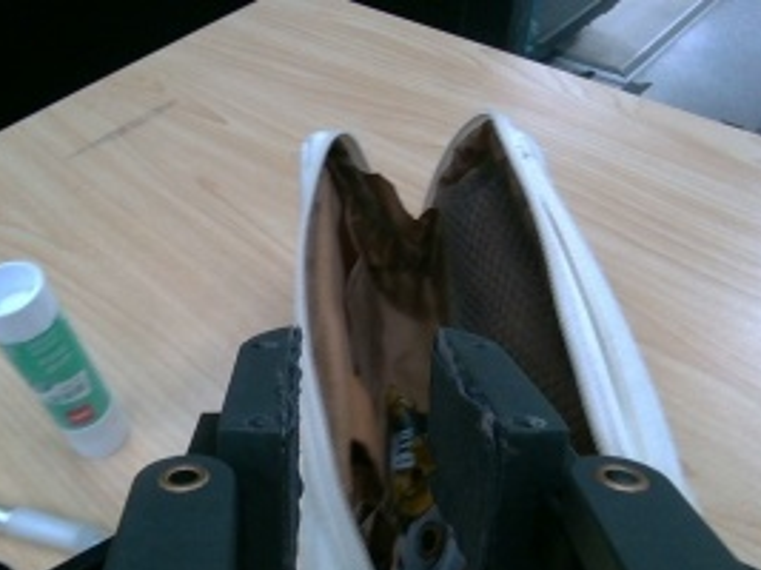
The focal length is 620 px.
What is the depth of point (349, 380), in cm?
17.0
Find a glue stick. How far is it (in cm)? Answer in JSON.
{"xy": [12, 303], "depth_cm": 19.9}
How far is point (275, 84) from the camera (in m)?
0.454
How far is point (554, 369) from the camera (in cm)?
17.7
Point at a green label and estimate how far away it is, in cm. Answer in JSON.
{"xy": [49, 360], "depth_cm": 21.7}
